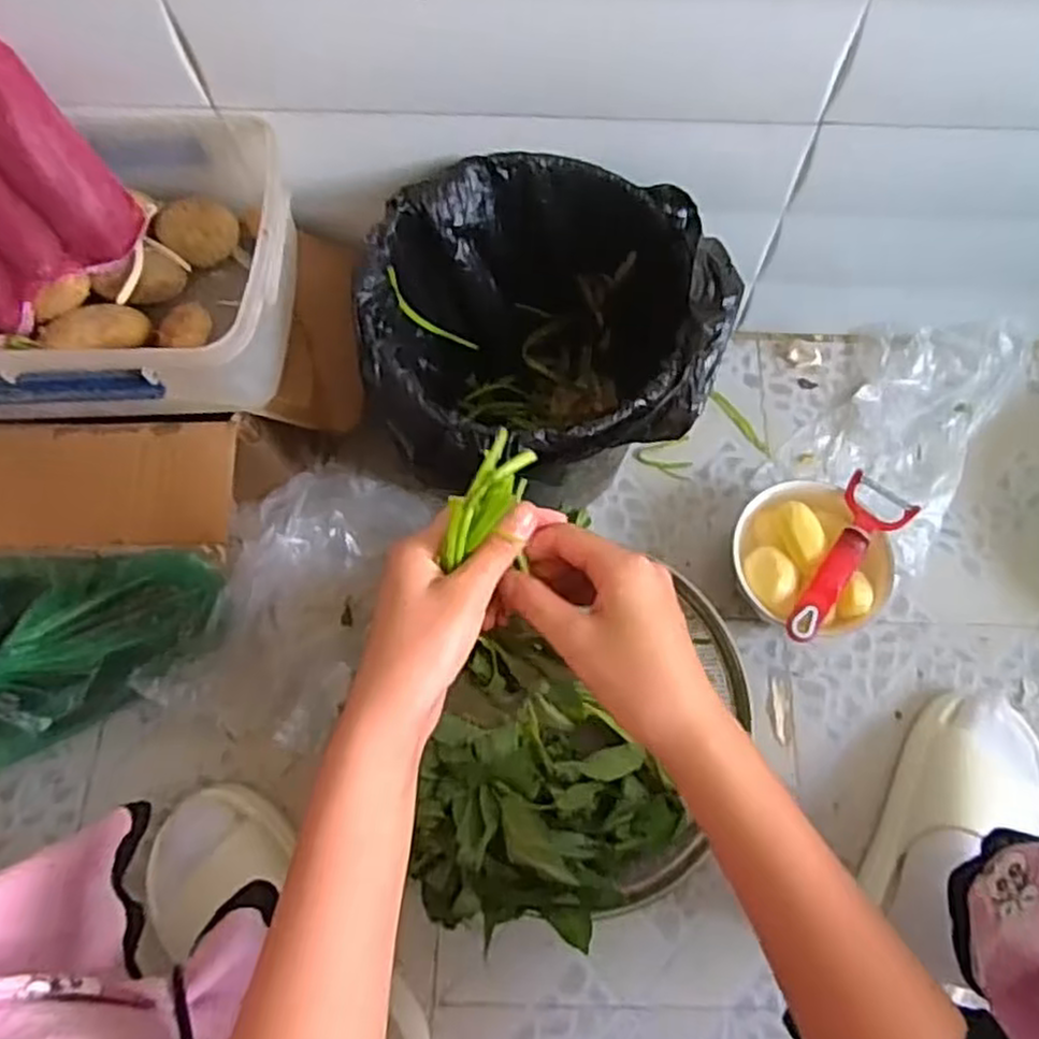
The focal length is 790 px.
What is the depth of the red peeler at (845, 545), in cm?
68.6
